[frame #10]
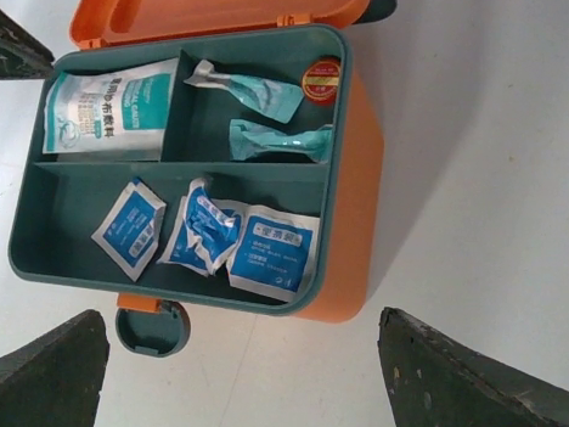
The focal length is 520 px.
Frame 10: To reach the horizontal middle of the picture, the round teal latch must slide right.
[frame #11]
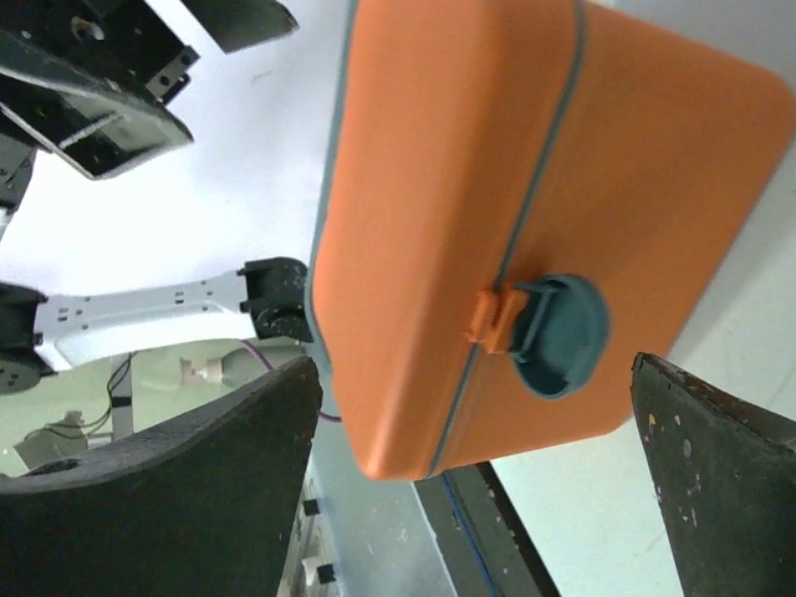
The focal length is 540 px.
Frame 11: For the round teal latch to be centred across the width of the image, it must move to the left.
